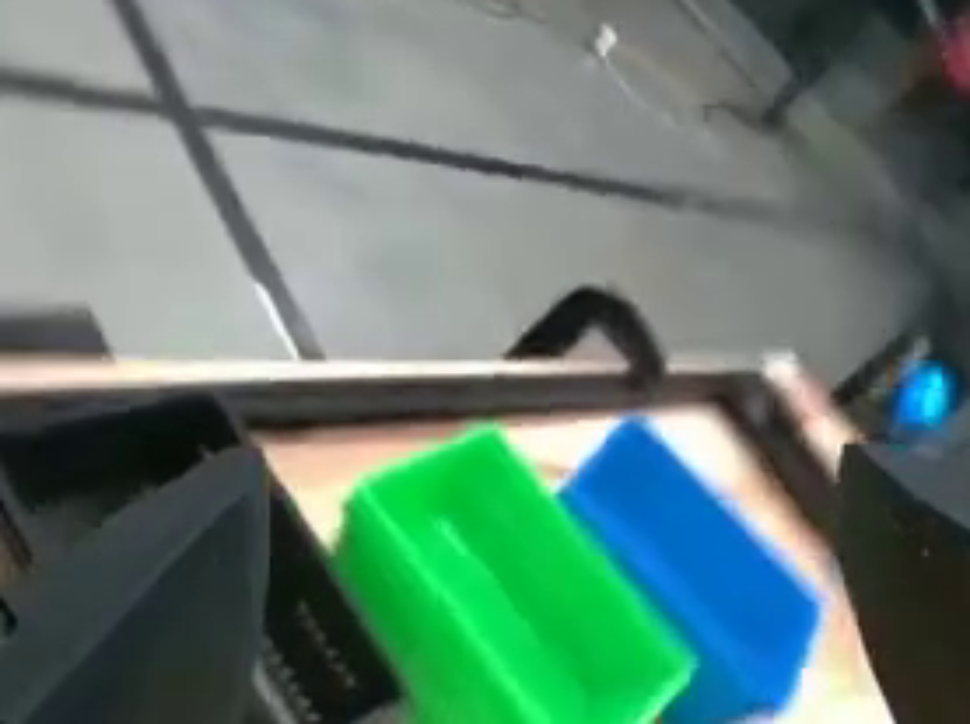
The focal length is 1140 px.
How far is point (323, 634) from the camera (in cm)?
43.6
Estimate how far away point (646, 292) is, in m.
3.08
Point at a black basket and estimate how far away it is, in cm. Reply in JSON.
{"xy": [61, 470], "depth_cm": 44.6}
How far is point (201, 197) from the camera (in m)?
2.18
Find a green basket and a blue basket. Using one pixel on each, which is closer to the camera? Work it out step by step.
Green basket: pixel (502, 697), depth ≈ 45.5 cm
Blue basket: pixel (723, 585), depth ≈ 65.2 cm
Comparison: 45.5 < 65.2
Closer: green basket
